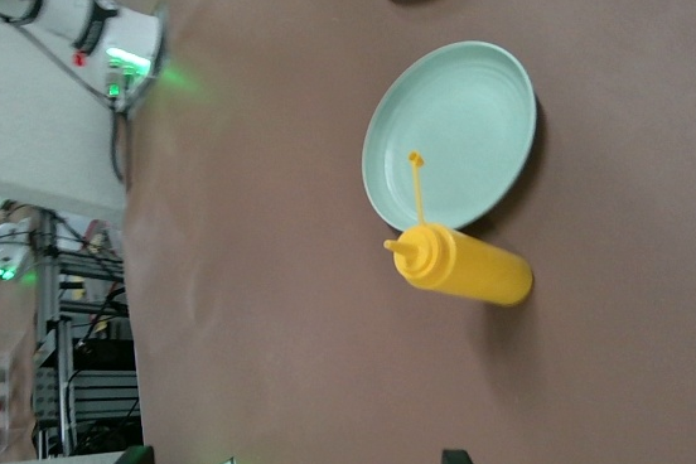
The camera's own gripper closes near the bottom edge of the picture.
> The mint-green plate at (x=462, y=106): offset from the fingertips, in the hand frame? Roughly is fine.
Right: 0.15m, then up: 0.20m, then forward: 0.36m.
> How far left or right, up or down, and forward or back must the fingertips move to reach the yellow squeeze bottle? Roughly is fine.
Right: 0.08m, then up: 0.06m, then forward: 0.16m.
